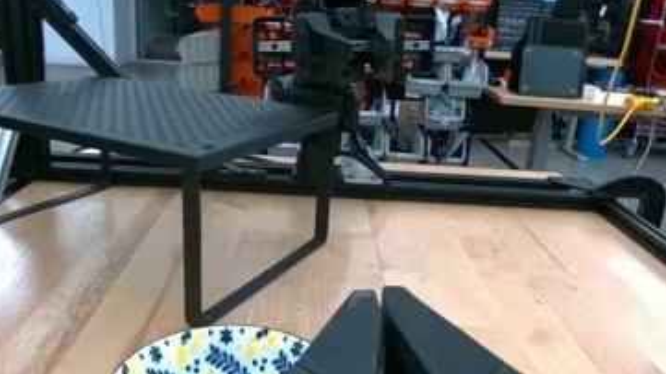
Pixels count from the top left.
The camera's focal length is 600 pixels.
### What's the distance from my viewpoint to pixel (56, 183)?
0.726 m

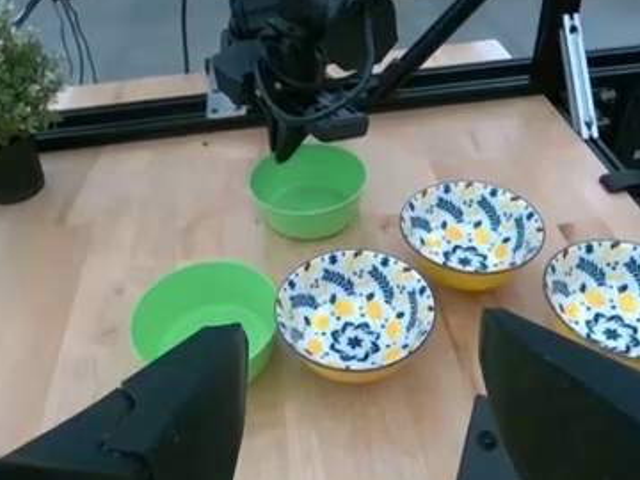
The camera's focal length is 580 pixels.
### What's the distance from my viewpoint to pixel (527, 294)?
0.509 m

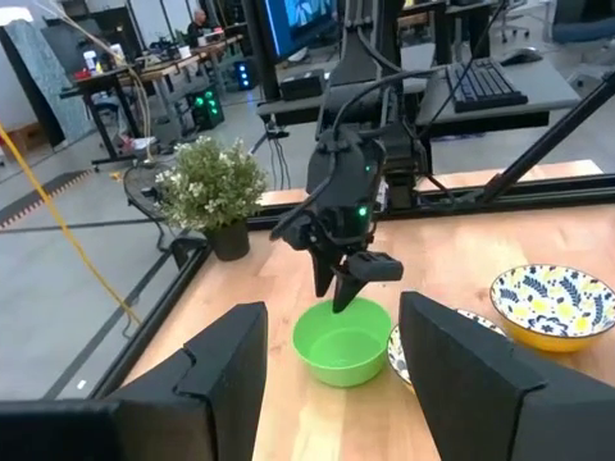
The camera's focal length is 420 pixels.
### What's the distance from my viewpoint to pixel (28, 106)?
5.122 m

